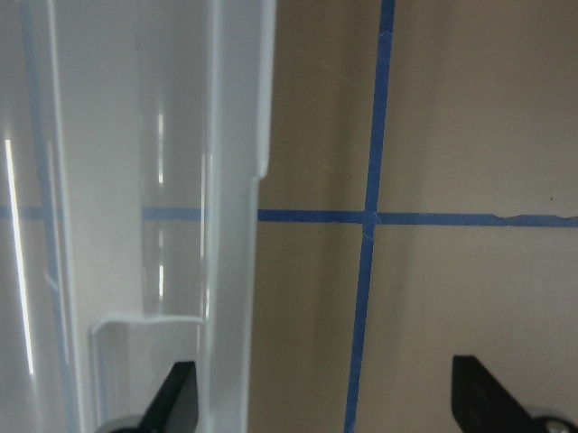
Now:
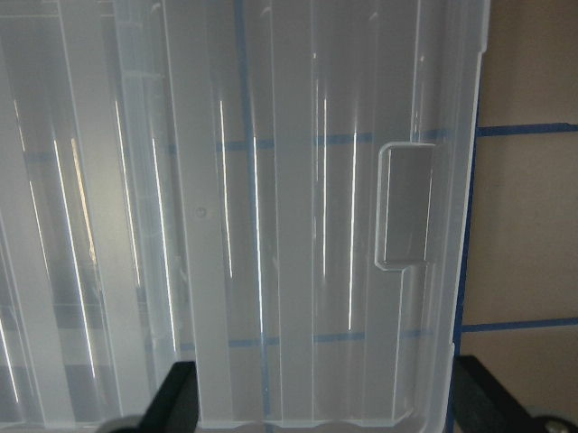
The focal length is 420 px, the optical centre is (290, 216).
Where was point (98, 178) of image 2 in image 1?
out of view
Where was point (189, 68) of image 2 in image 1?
out of view
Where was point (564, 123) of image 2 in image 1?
[489, 214]
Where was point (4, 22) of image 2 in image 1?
out of view
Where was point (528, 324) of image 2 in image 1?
out of view
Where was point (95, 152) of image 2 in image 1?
out of view
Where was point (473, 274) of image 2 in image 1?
[367, 392]
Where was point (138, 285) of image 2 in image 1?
out of view
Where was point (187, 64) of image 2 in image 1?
out of view
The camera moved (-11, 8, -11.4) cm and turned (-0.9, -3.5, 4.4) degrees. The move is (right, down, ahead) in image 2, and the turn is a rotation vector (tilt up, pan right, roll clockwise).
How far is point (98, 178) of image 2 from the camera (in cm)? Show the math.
Same point in image 1: out of view, so can't triangulate
Estimated depth ~ 38.6 cm
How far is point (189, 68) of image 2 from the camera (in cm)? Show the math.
Same point in image 1: out of view, so can't triangulate
Estimated depth ~ 36.7 cm
